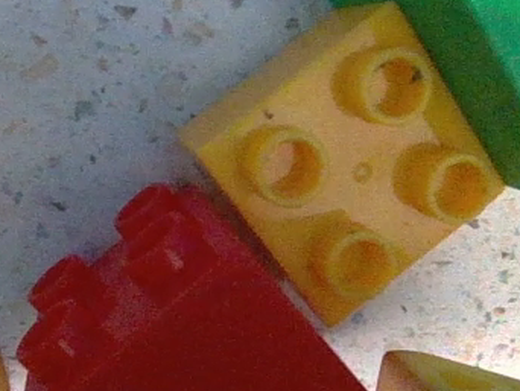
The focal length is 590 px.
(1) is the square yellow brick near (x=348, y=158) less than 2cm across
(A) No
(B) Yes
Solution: A
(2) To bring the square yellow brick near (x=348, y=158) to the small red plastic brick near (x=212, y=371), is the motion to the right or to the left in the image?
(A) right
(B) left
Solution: B
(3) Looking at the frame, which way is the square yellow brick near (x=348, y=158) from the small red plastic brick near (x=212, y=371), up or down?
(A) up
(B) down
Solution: A
